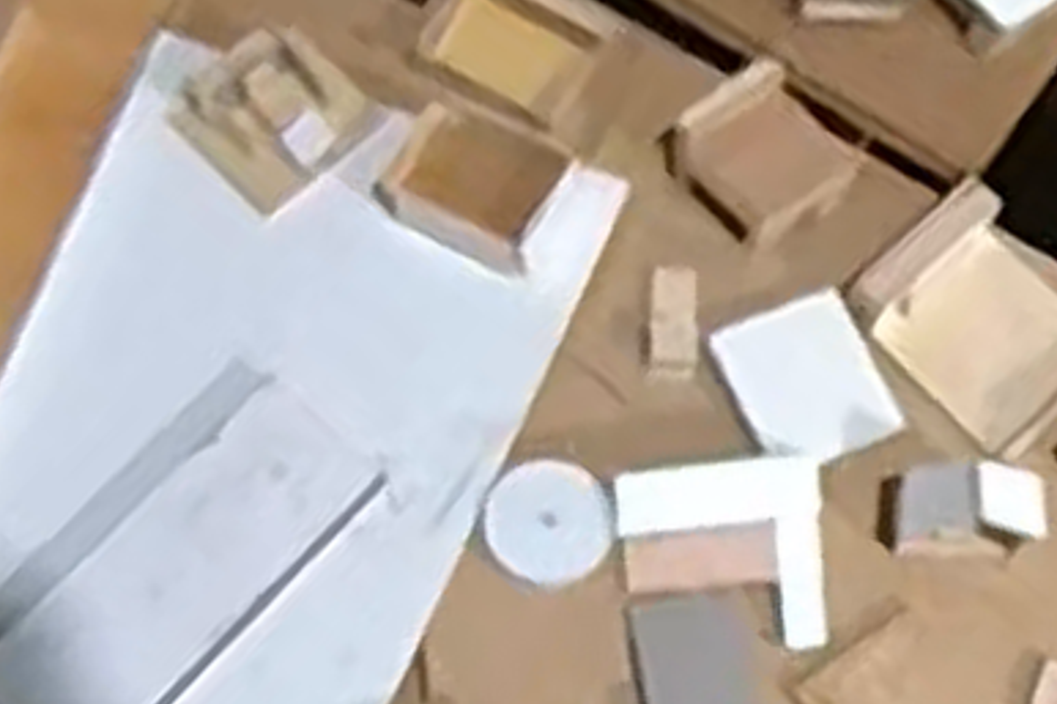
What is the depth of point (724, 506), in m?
0.81
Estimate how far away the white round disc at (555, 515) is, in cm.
82.1
